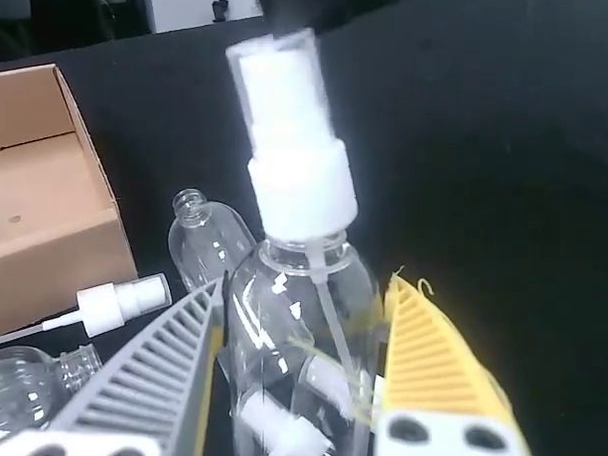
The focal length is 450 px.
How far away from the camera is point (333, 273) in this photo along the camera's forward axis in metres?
0.112

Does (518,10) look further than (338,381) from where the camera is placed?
Yes

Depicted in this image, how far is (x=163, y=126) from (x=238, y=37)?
174mm

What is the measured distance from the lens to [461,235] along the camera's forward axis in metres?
0.295

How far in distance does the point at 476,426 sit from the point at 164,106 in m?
0.364

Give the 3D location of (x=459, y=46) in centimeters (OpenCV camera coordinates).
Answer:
(16.7, -19.5, 48.8)

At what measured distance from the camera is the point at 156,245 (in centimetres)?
27.6

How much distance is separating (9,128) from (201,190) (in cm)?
13.5

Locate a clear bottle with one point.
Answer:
(296, 332)

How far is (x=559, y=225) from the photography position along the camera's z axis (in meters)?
0.307

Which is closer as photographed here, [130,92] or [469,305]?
[469,305]

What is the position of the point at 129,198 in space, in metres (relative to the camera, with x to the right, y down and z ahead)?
(-0.118, -0.020, 0.302)

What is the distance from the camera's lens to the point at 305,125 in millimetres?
99

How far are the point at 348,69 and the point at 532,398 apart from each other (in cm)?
33.0

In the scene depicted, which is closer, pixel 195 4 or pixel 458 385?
pixel 458 385

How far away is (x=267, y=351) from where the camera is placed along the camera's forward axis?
11.4 cm

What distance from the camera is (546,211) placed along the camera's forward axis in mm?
315

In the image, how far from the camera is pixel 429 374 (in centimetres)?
9.2
